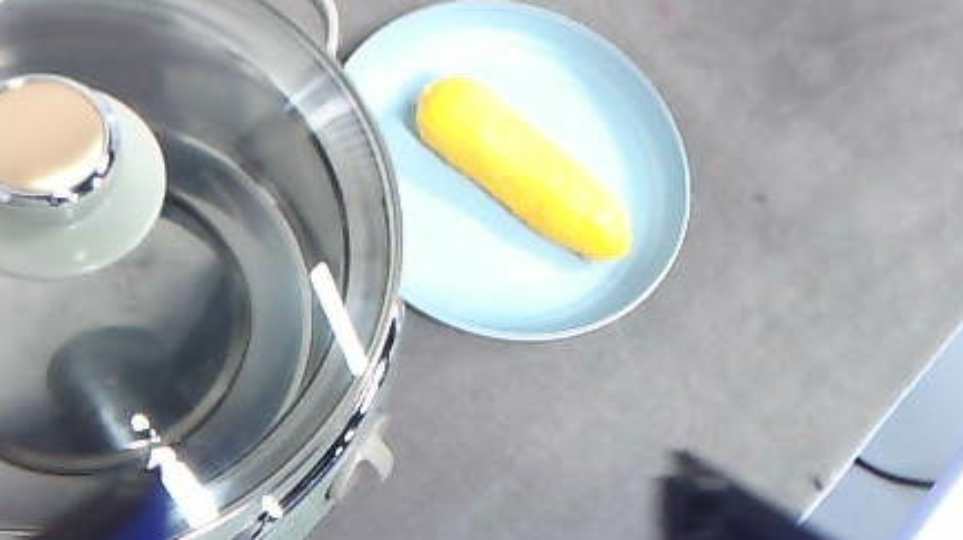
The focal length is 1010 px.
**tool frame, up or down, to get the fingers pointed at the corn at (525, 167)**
down

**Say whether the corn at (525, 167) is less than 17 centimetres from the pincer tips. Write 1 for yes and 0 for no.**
0

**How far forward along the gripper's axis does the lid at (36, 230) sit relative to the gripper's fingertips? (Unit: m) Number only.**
0.187

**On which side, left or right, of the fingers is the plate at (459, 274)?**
right

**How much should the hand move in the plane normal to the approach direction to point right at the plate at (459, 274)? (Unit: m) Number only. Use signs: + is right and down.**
[0.021, 0.105]

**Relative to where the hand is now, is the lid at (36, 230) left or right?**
left

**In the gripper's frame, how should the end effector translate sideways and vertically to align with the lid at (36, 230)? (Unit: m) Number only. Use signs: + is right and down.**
[-0.119, 0.023]

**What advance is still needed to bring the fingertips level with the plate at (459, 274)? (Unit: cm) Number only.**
37.2

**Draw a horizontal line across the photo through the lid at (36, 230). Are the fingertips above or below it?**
below

